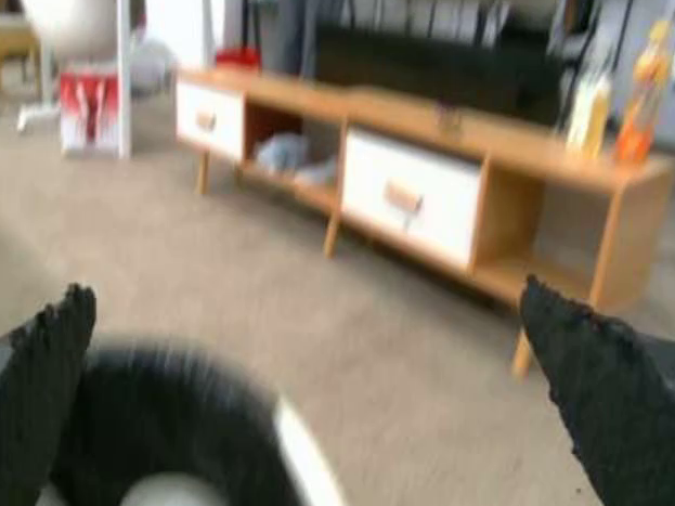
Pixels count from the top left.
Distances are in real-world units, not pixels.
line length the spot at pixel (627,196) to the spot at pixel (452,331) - 0.48 m
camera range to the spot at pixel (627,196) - 1.16 m
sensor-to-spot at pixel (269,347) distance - 1.31 m
